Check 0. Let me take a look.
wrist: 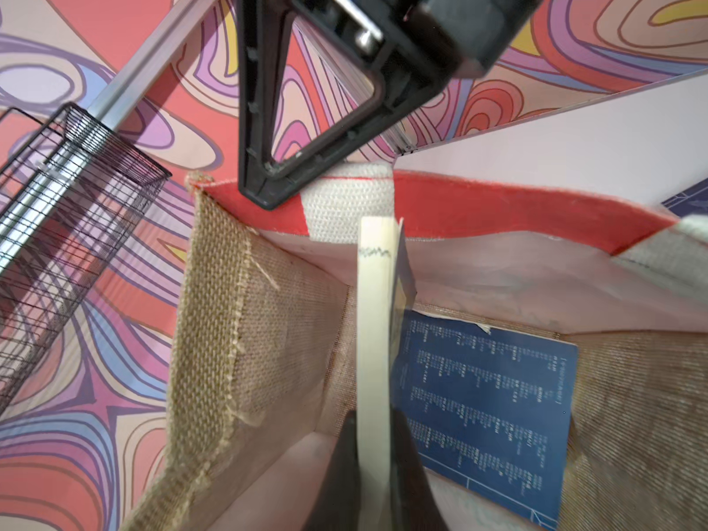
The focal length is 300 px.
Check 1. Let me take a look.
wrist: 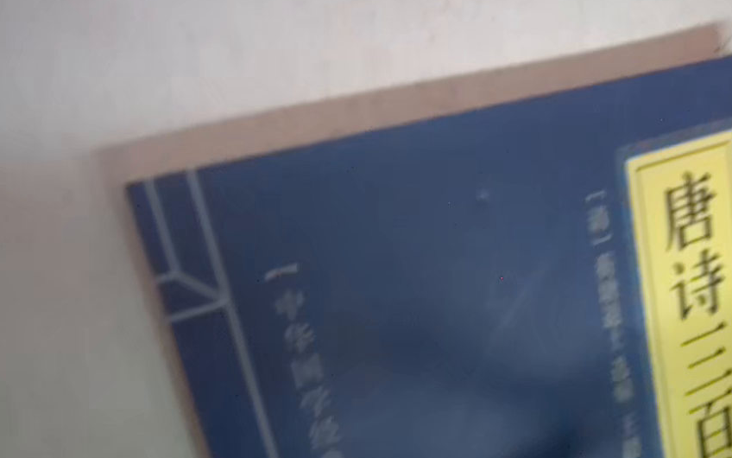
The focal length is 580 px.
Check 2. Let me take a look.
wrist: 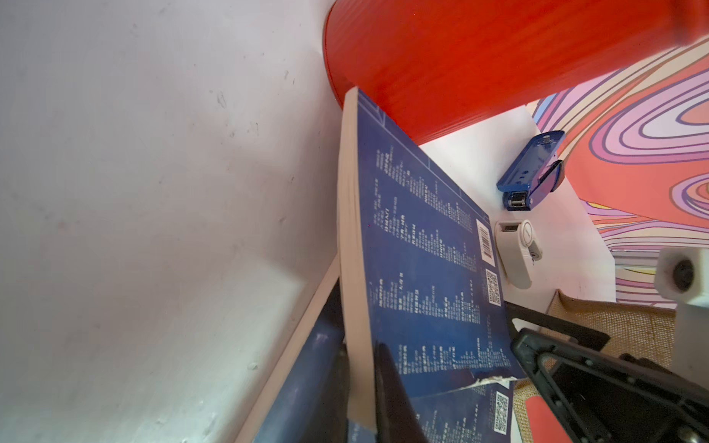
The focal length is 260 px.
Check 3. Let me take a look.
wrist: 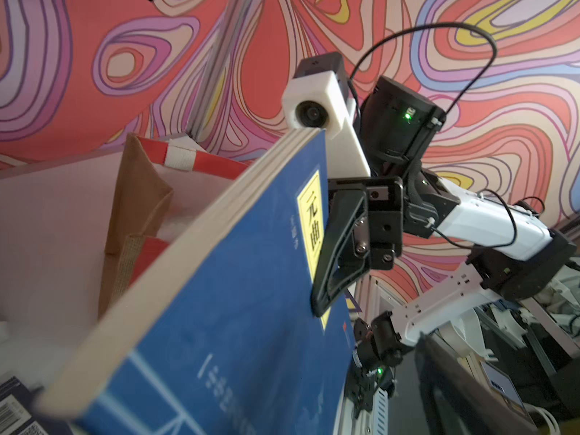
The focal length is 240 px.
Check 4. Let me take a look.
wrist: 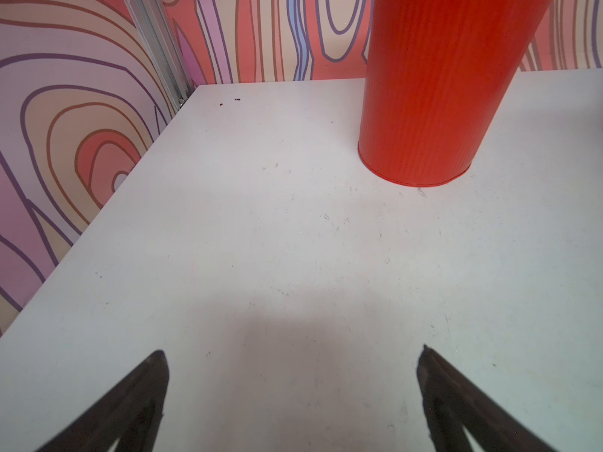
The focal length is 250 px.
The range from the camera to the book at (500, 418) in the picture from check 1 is 4.6 in.
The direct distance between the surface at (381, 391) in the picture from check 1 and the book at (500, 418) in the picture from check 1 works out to 1.1 in.
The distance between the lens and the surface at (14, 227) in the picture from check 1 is 3.6 in.
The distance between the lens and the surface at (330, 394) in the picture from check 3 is 6.5 in.
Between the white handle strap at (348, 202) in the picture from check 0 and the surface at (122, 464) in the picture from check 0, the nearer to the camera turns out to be the white handle strap at (348, 202) in the picture from check 0.
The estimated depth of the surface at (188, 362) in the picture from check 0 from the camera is 5.1 in.
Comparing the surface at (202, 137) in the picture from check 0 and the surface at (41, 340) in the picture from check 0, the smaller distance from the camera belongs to the surface at (41, 340) in the picture from check 0.
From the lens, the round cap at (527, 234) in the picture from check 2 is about 10.0 in away.
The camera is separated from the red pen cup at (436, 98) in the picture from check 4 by 6.8 in.
